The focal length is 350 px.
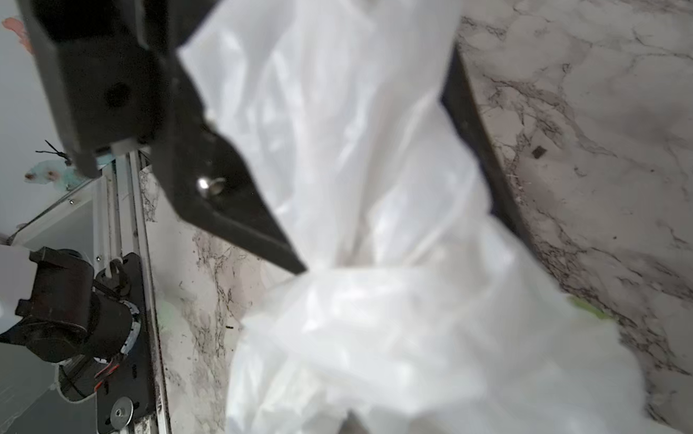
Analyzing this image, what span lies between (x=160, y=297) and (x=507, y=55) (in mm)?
512

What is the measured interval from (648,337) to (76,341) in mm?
498

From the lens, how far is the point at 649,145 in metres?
0.375

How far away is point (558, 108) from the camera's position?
41.4 centimetres

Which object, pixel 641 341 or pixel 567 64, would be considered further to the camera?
pixel 567 64

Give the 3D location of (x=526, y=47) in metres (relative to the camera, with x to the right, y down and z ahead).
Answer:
(0.208, -0.188, 0.460)

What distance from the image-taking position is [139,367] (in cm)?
37.2

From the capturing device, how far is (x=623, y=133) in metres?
0.386

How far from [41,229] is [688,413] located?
80.0 centimetres

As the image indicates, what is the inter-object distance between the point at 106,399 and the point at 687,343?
0.530m

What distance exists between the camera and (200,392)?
360mm

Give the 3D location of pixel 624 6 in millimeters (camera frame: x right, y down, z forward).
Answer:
(304, -220, 452)

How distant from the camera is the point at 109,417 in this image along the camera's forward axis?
1.165ft

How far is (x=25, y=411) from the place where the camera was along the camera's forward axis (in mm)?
388

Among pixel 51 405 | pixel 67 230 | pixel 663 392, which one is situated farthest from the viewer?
pixel 67 230

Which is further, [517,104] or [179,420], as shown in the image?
[517,104]

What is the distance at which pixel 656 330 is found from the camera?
1.019ft

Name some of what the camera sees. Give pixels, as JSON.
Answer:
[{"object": "knot", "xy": [353, 318]}]
